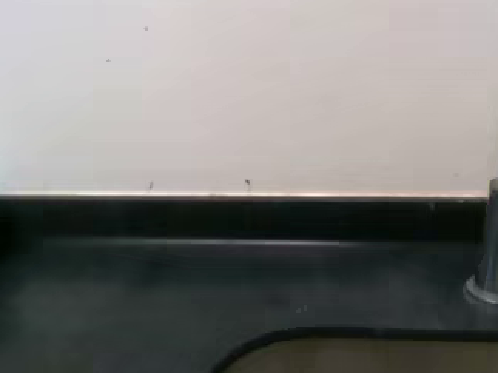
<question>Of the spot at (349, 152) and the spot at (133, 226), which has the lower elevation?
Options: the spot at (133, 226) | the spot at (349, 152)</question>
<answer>the spot at (133, 226)</answer>
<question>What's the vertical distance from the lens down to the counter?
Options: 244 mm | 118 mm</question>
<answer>244 mm</answer>
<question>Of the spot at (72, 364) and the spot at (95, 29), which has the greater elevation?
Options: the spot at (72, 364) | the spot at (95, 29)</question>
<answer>the spot at (95, 29)</answer>
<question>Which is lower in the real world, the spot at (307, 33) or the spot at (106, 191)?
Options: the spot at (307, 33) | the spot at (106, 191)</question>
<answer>the spot at (106, 191)</answer>
